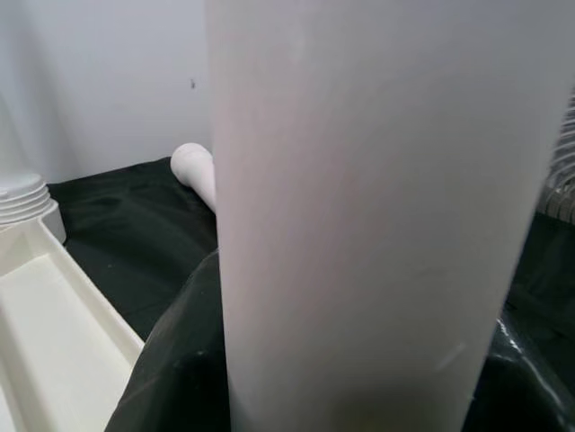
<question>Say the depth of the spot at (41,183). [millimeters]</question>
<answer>Looks like 393 mm.</answer>
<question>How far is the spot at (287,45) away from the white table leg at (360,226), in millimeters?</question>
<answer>Roughly 25 mm in a straight line.</answer>
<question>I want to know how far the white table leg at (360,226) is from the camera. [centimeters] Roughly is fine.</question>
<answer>Depth: 5 cm.</answer>
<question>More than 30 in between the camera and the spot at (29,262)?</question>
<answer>No</answer>
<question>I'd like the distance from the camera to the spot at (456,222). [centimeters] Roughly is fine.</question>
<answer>Around 5 cm.</answer>
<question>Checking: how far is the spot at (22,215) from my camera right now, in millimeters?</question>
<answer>Its depth is about 369 mm.</answer>
